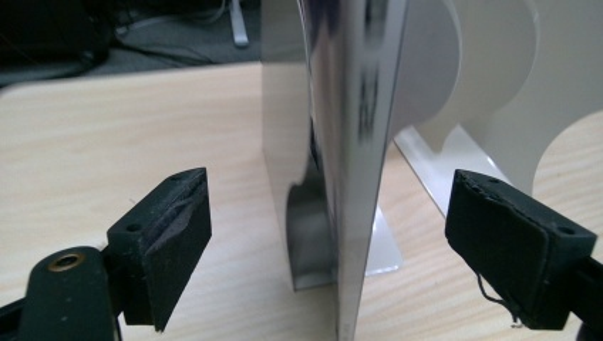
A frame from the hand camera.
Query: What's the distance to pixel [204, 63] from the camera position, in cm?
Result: The depth is 154.3 cm.
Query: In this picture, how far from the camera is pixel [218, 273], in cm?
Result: Roughly 21.2 cm.
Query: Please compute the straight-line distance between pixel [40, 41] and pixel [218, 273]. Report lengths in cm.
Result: Estimated: 169.6 cm.
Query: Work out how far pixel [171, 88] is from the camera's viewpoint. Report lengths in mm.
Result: Depth: 342 mm.
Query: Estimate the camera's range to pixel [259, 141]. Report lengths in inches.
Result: 11.8 in from the camera.
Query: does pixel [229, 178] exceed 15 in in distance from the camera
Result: no
